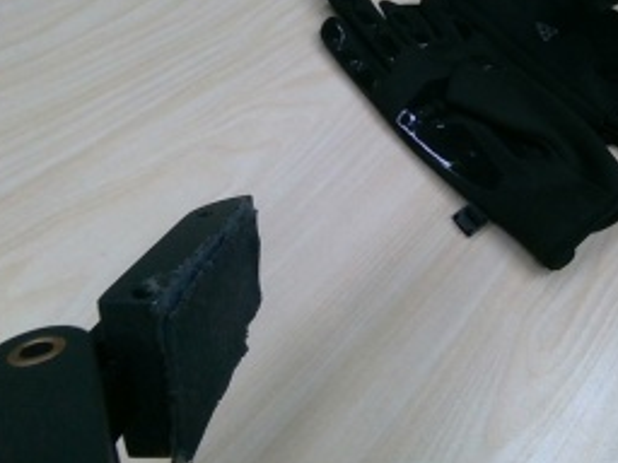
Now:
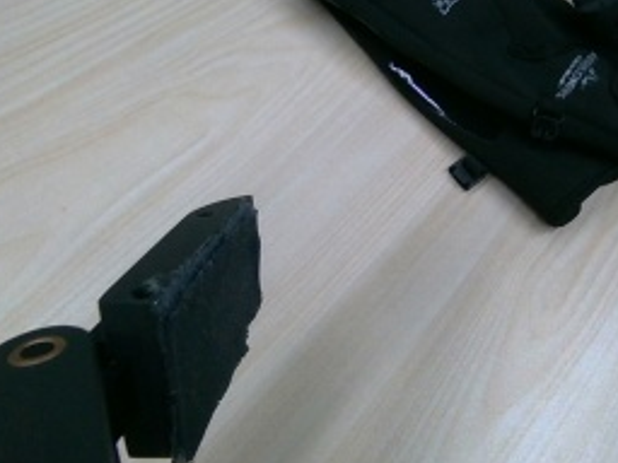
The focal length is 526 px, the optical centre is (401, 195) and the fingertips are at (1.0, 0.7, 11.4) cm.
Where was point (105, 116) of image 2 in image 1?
[139, 168]
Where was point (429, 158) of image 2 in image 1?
[434, 207]
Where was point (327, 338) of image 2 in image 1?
[340, 376]
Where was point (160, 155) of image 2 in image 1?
[189, 204]
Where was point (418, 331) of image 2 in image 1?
[424, 370]
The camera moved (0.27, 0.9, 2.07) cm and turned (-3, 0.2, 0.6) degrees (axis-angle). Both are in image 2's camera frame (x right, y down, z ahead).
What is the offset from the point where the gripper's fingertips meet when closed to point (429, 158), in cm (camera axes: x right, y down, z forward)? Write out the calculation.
In image 1: (434, 207)
Lens distortion: small
Without the rotation = (434, 207) rotated by (3, -0.2, -0.6) degrees = (432, 179)
Parallax in y = 179 - 158 = 21 px
Pixels from centre = 179 - 195 = -16 px
Depth = (focal length * move down - pixels from centre * move ahead) / parallax = (526 * 0.9 - (-16) * 2.07) / 21 = (473.4 - (-33.12)) / 21 = 506.52 / 21 = 24.1 cm
Right of the camera = (x - centre x) * depth / focal length = (429 - 401) * 24.1 / 526 = 1.3 cm
Down from the camera = (y - centre y) * depth / focal length = (158 - 195) * 24.1 / 526 = -1.7 cm
Offset = (right, down, depth) - fingertips = (1.3, -1.7, 24.1) - (1.0, 0.7, 11.4) = (0.3, -2.4, 12.7) cm
Is that point where the fingertips would close? no
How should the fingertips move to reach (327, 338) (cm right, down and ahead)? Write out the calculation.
In image 1: (340, 376)
Lens distortion: small
Without the rotation = (340, 376) rotated by (3, -0.2, -0.6) degrees = (341, 346)
Parallax in x = 341 - 327 = 14 px
Pixels from centre = 341 - 401 = -60 px
Depth = (focal length * move right - pixels from centre * move ahead) / parallax = (526 * 0.27 - (-60) * 2.07) / 14 = (142.02 - (-124.2)) / 14 = 266.22 / 14 = 19.0 cm
Right of the camera = (x - centre x) * depth / focal length = (327 - 401) * 19.0 / 526 = -2.7 cm
Down from the camera = (y - centre y) * depth / focal length = (338 - 195) * 19.0 / 526 = 5.2 cm
Offset = (right, down, depth) - fingertips = (-2.7, 5.2, 19.0) - (1.0, 0.7, 11.4) = (-3.7, 4.5, 7.6) cm
Is that point where the fingertips would close? no
